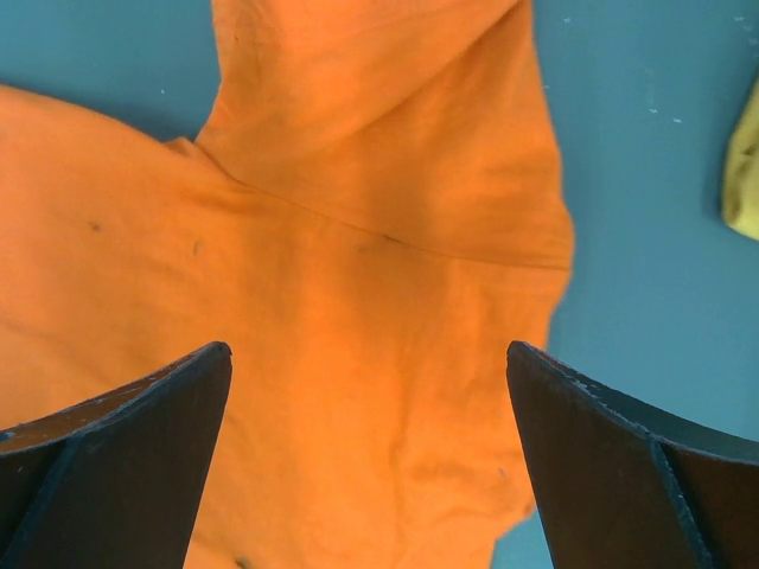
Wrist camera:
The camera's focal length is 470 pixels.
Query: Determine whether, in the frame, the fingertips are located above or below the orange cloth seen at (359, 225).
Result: below
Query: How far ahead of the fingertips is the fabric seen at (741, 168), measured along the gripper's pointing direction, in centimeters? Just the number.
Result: 9.0
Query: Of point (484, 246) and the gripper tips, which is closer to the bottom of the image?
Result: the gripper tips
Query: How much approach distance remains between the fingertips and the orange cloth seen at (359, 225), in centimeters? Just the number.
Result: 7.1
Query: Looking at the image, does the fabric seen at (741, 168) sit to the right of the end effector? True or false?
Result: true
